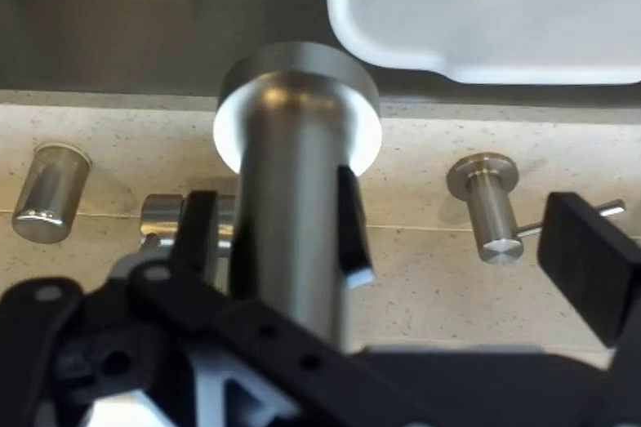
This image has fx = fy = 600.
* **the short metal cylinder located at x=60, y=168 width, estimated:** 4.1 cm
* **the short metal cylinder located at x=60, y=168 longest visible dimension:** 7.7 cm
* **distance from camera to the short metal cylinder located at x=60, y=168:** 45.2 cm
